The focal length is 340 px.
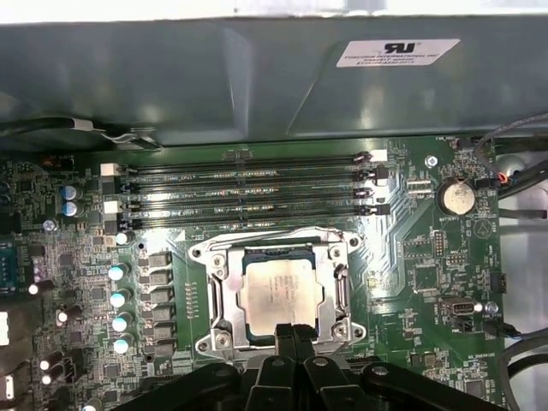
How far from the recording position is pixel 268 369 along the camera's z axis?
0.105 m

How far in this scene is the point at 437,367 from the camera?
0.211 m

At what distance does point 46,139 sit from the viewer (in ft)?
0.552

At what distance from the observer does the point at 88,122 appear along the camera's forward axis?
0.155 meters

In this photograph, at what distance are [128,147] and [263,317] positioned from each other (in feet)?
0.407

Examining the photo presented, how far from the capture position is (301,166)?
0.202 metres

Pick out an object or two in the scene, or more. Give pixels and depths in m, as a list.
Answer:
- coin battery (455,197): 0.205 m
- case wall (258,78): 0.110 m
- silver cpu cover (220,295): 0.196 m
- thin lever rod (282,234): 0.201 m

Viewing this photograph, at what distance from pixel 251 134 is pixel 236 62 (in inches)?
3.40

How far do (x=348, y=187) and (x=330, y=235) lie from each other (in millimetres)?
30

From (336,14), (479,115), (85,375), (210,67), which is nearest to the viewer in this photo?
(336,14)

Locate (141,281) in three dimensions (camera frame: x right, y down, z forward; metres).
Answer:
(-0.076, 0.042, 0.197)

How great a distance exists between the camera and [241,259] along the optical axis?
195mm

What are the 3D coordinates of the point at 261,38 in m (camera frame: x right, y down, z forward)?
(-0.003, -0.043, 0.085)

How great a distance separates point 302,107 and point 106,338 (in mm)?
170

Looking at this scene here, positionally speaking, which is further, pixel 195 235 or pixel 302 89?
pixel 195 235

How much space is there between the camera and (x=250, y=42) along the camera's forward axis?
87 mm

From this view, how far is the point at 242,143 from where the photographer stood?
202 millimetres
